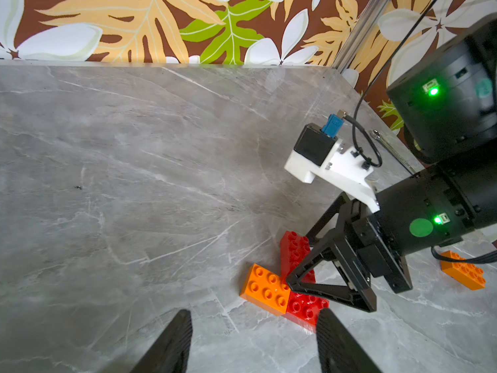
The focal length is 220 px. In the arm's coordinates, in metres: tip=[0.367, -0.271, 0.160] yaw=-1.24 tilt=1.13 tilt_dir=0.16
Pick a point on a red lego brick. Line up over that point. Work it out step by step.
Red lego brick: pixel (305, 306)
Spot straight below the gripper: (200, 348)
Offset right in the picture ≈ 0.104 m
Offset up in the picture ≈ 0.037 m
Picture right, in the arm's axes = (cos(yaw), sin(yaw)) = (cos(-1.24), sin(-1.24)) = (0.325, -0.946)
Picture up, in the arm's axes = (-sin(yaw), cos(yaw)) = (0.946, 0.325)
Move = offset right · picture right + offset up · picture up = 0.104 · (0.325, -0.946) + 0.037 · (0.946, 0.325) = (0.069, -0.086) m
Goal = tip + move = (0.367, -0.271) + (0.069, -0.086) = (0.436, -0.357) m
Length of the move = √(0.069² + (-0.086)²) = 0.110 m
Lined up before moving (within 0.02 m)? 0.110 ≥ 0.02, so no
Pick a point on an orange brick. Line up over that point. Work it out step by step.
Orange brick: pixel (265, 291)
Spot straight below the gripper: (200, 348)
Offset right in the picture ≈ 0.056 m
Offset up in the picture ≈ 0.046 m
Picture right, in the arm's axes = (cos(yaw), sin(yaw)) = (cos(-1.24), sin(-1.24)) = (0.325, -0.946)
Picture up, in the arm's axes = (-sin(yaw), cos(yaw)) = (0.946, 0.325)
Move = offset right · picture right + offset up · picture up = 0.056 · (0.325, -0.946) + 0.046 · (0.946, 0.325) = (0.062, -0.038) m
Goal = tip + move = (0.367, -0.271) + (0.062, -0.038) = (0.429, -0.309) m
Length of the move = √(0.062² + (-0.038)²) = 0.073 m
Lined up before moving (within 0.02 m)? 0.073 ≥ 0.02, so no
